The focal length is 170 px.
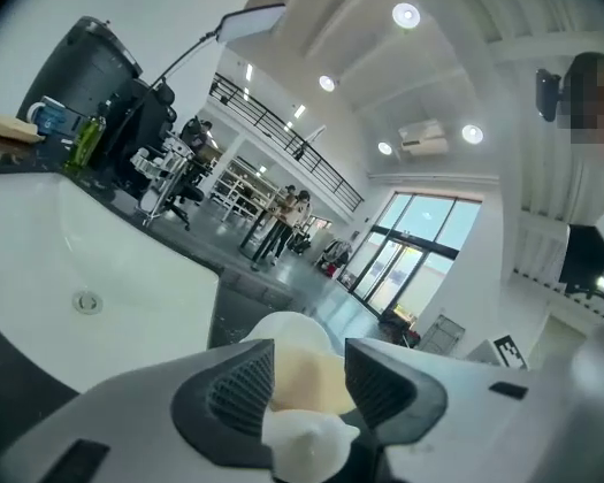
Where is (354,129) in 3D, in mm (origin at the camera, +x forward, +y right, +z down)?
(6614, 2202, -4851)

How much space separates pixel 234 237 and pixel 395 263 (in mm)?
4909

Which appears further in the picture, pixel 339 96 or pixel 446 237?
pixel 339 96

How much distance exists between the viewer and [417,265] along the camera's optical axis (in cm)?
459.5

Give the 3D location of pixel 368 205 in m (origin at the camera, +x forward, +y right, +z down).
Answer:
(7.206, 2.886, -1.608)

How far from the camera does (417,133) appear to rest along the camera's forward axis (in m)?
4.176

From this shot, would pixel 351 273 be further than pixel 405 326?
Yes

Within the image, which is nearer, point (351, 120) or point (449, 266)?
point (449, 266)

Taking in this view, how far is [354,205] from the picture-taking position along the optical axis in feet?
24.664

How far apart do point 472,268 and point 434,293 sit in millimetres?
1215

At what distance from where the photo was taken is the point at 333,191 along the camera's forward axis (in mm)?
7038

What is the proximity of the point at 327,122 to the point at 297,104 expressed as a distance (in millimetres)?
1436

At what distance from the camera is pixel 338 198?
716.8 centimetres

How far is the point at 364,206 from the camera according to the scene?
740.3 cm

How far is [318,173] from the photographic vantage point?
22.050 feet

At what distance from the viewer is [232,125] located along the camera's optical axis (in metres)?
5.205

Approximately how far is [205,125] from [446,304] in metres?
6.451

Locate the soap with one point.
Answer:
(312, 378)
